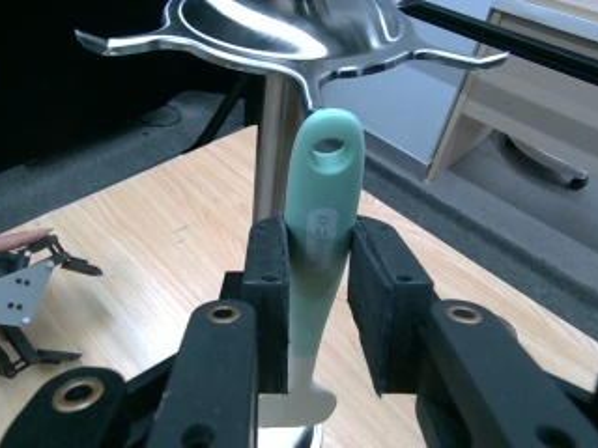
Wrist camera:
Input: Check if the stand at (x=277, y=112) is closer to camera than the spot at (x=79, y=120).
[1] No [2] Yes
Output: [2] Yes
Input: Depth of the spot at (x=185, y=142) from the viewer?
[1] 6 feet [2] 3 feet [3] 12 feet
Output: [1] 6 feet
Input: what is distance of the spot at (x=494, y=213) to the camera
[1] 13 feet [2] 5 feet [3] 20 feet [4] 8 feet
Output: [2] 5 feet
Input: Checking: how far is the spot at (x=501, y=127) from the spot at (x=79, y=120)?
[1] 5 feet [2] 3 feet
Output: [1] 5 feet
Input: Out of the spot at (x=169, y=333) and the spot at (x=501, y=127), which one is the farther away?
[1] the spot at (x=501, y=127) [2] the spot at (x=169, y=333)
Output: [1] the spot at (x=501, y=127)
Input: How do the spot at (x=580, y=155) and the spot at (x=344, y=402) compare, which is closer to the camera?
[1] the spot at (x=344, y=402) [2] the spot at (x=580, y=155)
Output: [1] the spot at (x=344, y=402)
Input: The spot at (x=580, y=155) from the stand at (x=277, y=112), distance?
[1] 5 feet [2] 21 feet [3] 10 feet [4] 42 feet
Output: [1] 5 feet
